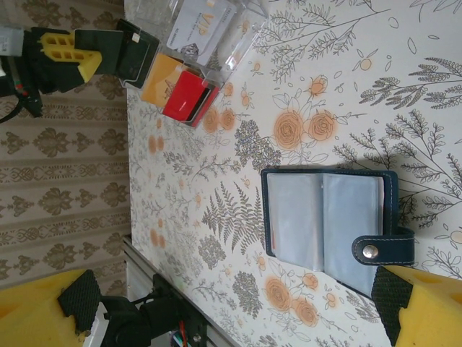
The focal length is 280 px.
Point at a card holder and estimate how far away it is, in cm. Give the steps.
Position in the image: (328, 216)
Opposite edges: (336, 279), (338, 169)
Size in the image = √((338 − 336)² + (279 − 169)²) = 110 px
Physical size ≈ 10.0 cm
Depth = focal length × physical size / size in the image = 280 × 10.0 / 110 = 25.5 cm
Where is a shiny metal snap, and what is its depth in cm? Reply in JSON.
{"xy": [369, 251], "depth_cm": 19.5}
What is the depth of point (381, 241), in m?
0.19
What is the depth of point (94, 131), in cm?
70.5
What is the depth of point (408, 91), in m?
0.21
